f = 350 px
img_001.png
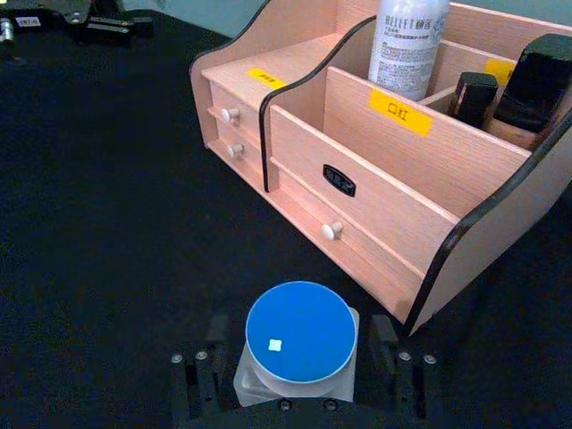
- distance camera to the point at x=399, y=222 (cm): 20
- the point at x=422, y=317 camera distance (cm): 21
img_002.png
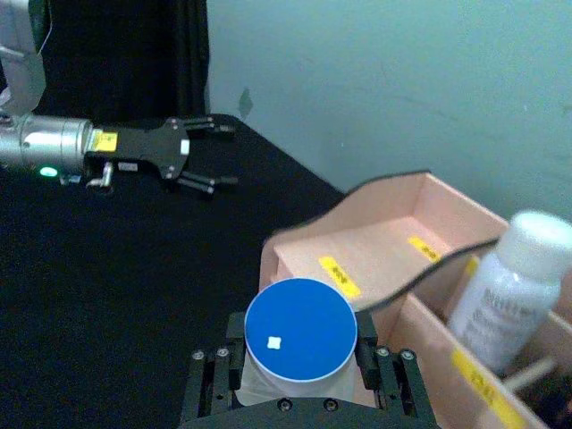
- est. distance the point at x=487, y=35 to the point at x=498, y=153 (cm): 12
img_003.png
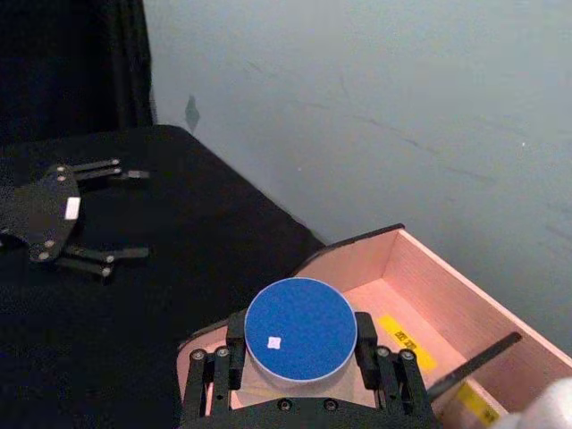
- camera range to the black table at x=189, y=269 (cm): 42
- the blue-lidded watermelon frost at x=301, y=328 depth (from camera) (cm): 14
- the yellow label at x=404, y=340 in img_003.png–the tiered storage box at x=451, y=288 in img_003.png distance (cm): 5
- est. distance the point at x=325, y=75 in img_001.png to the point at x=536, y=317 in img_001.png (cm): 23
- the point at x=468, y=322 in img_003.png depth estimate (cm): 24
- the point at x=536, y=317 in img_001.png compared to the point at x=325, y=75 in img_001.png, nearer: point at x=536, y=317 in img_001.png
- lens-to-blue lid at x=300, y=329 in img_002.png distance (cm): 14
